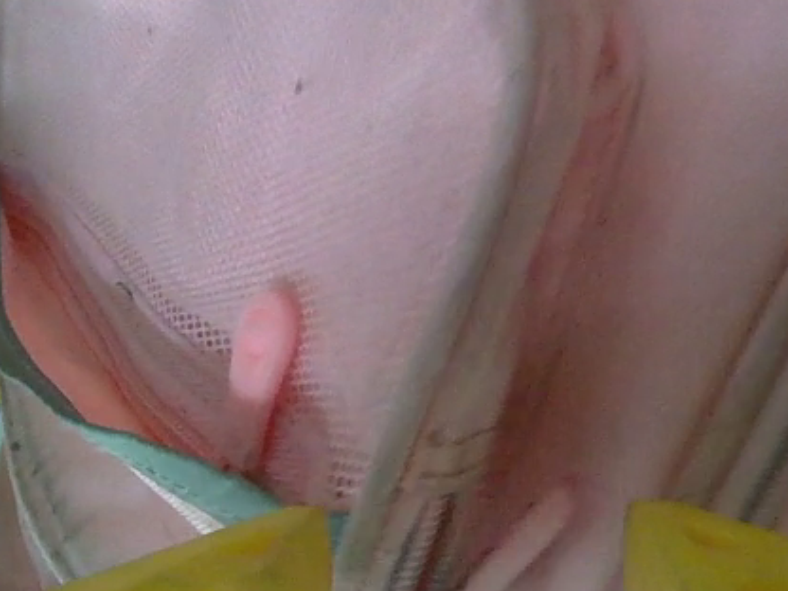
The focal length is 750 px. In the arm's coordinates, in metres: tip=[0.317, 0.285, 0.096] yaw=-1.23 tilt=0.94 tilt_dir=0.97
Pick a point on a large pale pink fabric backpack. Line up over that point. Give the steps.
Large pale pink fabric backpack: at (463, 188)
Going straight down, the gripper lands at: (579, 526)
Gap right in the image ≈ -0.001 m
Gap up in the image ≈ 0.047 m
Image right, in the arm's axes = (cos(yaw), sin(yaw)) = (cos(-1.23), sin(-1.23)) = (0.334, -0.942)
Image up, in the arm's axes = (-sin(yaw), cos(yaw)) = (0.942, 0.334)
Move = gap right · image right + gap up · image up = -0.001 · (0.334, -0.942) + 0.047 · (0.942, 0.334) = (0.044, 0.017) m
New position = tip + move = (0.317, 0.285) + (0.044, 0.017) = (0.361, 0.302) m
Distance to move = √(0.044² + 0.017²) = 0.047 m
Lined up before moving (within 0.02 m)? 0.047 ≥ 0.02, so no
